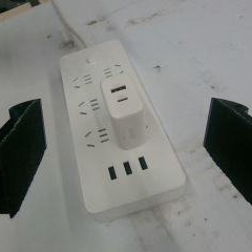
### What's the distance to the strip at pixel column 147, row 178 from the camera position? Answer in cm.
18.9 cm

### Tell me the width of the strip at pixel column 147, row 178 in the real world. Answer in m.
0.086 m

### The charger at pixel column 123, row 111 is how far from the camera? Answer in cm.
17.6 cm

